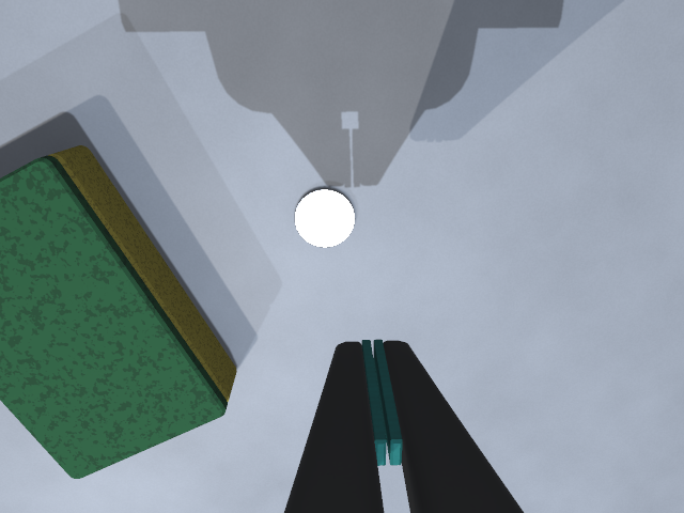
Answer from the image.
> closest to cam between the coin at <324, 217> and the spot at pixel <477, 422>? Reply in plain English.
The coin at <324, 217>, it seems.
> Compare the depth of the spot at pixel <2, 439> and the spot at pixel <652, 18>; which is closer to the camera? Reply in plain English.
That's the spot at pixel <652, 18>.
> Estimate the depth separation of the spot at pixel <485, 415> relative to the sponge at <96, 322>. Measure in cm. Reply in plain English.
by 5.6 centimeters
